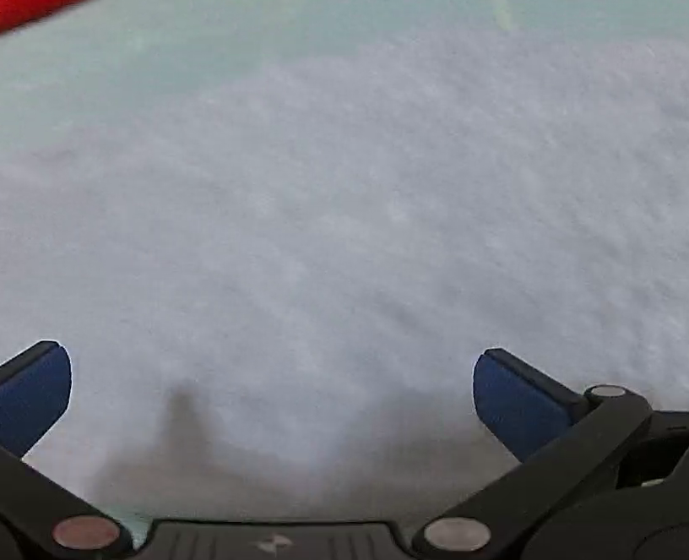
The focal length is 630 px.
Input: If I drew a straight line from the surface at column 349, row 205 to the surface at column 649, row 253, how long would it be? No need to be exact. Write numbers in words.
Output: Twelve centimetres.
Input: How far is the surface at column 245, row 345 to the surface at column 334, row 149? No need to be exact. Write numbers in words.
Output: Eleven centimetres.
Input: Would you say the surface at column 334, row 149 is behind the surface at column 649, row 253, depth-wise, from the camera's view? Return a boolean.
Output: True
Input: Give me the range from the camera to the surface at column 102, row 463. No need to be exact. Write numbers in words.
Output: Twenty centimetres.
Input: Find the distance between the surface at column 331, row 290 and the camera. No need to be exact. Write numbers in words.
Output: Twenty-three centimetres.
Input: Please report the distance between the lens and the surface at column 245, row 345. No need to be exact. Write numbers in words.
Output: Twenty-two centimetres.
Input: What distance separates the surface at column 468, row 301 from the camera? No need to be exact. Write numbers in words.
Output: Twenty-one centimetres.
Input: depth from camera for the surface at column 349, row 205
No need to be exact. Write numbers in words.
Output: Twenty-six centimetres.
